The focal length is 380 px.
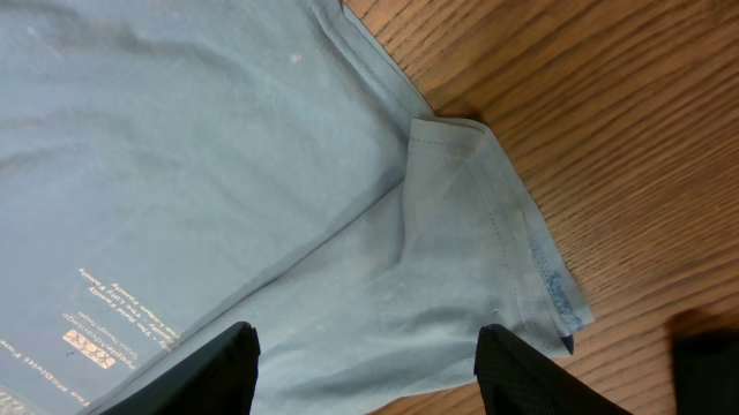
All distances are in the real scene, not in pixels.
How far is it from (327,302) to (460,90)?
0.486ft

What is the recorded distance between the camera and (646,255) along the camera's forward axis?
196 millimetres

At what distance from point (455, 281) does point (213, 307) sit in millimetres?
162

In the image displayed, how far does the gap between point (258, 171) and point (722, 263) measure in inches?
9.84

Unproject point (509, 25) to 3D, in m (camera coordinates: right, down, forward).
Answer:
(0.065, -0.081, 0.167)

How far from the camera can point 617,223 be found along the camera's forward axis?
7.55 inches

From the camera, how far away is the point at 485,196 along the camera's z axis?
0.197 meters

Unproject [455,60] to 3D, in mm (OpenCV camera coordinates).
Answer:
(42, -69, 176)

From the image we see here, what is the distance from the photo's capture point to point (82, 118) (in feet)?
0.710

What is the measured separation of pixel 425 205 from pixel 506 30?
3.64 inches

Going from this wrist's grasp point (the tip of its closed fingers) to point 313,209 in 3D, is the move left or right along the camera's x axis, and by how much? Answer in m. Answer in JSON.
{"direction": "left", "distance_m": 0.030}

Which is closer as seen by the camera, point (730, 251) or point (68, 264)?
point (730, 251)

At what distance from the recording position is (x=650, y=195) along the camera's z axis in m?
0.184

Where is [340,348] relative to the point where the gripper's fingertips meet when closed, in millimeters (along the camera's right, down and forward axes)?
(-17, 61, 155)

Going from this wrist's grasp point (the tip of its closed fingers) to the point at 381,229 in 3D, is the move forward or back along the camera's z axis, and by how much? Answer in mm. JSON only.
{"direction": "forward", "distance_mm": 119}

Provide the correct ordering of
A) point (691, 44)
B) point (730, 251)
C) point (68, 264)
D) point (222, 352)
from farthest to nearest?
point (68, 264) > point (730, 251) > point (691, 44) > point (222, 352)

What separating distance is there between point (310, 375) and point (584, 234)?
19.8cm

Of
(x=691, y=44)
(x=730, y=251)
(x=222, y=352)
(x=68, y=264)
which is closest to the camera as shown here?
(x=222, y=352)

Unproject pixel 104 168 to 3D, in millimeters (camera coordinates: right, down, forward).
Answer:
(-160, -23, 227)

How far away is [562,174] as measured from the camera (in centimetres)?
18.7

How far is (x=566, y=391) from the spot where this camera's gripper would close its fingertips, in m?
0.048

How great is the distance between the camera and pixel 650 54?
16.3 centimetres

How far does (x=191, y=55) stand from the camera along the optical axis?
0.194m

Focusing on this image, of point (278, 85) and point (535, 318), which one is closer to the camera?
point (278, 85)

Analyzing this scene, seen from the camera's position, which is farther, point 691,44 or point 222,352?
point 691,44

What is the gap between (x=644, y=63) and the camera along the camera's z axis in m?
0.164

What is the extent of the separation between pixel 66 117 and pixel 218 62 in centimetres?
10.5
